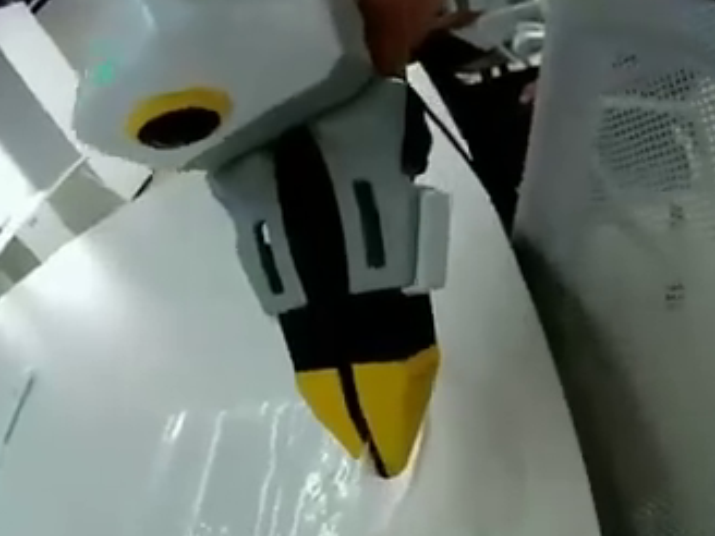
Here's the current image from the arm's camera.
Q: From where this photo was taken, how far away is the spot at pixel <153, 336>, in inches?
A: Approximately 15.8 inches
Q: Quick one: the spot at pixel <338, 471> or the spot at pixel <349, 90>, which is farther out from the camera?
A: The spot at pixel <338, 471>
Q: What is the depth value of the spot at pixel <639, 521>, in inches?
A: Approximately 5.6 inches
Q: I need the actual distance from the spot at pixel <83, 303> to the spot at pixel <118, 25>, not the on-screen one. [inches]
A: Approximately 23.1 inches
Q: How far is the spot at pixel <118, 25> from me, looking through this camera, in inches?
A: Approximately 3.7 inches
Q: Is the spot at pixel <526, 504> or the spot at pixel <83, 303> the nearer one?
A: The spot at pixel <526, 504>
